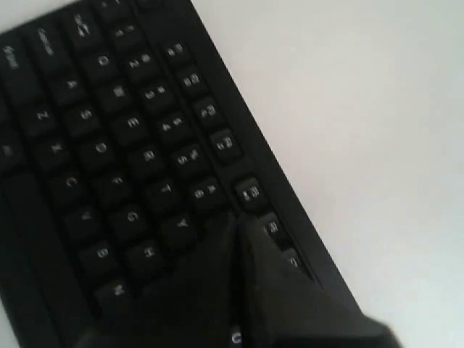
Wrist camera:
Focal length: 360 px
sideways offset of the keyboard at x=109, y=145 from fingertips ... 2.3 inches left
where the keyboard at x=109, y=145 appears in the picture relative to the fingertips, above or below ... above
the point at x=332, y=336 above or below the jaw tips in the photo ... below
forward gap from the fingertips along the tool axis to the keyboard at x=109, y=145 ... 2.5 inches
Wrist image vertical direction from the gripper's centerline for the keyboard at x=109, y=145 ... up
